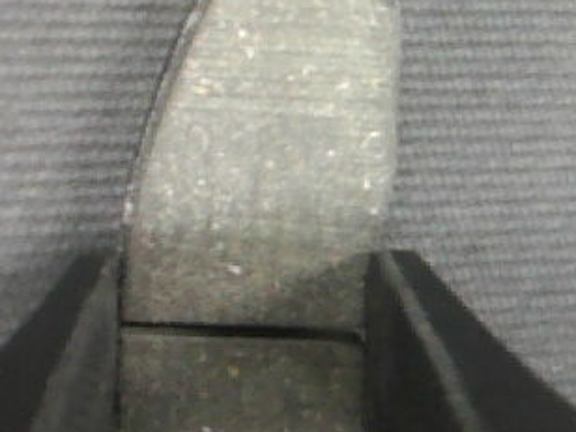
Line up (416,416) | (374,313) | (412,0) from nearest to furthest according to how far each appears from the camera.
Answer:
(416,416) → (374,313) → (412,0)

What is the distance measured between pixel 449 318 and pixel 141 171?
0.142ft

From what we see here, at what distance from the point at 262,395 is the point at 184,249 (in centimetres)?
2.1

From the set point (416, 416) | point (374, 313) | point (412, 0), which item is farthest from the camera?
point (412, 0)

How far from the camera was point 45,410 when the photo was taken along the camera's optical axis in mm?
82

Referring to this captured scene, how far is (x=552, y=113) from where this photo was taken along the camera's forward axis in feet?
0.51

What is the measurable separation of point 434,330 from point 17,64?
6.9cm

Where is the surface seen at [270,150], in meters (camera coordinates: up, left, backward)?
(0.008, 0.002, -0.120)

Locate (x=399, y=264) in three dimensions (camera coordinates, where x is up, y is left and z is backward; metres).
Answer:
(-0.006, -0.014, -0.116)

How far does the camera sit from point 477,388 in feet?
0.28

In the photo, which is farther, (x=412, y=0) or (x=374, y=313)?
(x=412, y=0)

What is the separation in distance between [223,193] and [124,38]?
1.16 inches

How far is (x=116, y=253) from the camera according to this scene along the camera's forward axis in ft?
0.40

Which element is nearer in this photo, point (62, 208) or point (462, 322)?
point (462, 322)

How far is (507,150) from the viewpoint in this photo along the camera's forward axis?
0.15 m

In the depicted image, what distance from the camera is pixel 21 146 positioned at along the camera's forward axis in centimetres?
12.9

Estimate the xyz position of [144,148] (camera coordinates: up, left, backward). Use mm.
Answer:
(9, 19, -120)

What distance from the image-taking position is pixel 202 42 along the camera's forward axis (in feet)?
0.39

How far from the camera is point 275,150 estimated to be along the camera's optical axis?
0.394 ft

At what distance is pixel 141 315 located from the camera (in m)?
0.12

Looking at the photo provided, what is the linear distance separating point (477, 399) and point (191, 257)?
0.05 meters

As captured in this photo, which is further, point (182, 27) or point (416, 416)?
point (182, 27)

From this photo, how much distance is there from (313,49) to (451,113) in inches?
1.45
